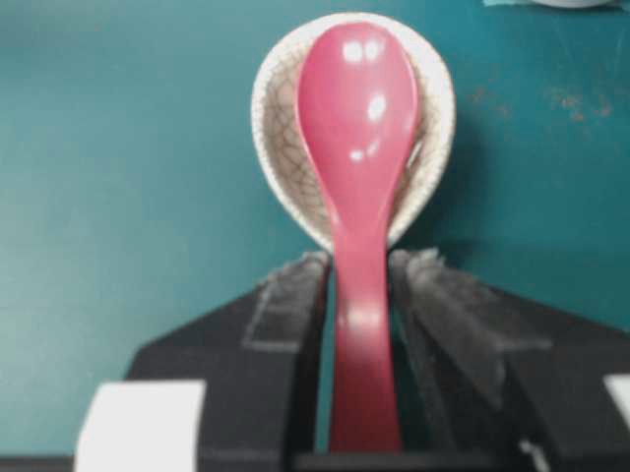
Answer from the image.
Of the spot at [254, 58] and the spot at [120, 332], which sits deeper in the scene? the spot at [254, 58]
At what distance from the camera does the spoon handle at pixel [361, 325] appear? 16.8 centimetres
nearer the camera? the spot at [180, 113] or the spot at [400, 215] the spot at [400, 215]
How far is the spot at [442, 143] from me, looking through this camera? 19.2 centimetres
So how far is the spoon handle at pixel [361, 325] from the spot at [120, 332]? 7.5 centimetres
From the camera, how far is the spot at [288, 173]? 19.9 centimetres
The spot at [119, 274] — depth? 20.2 centimetres
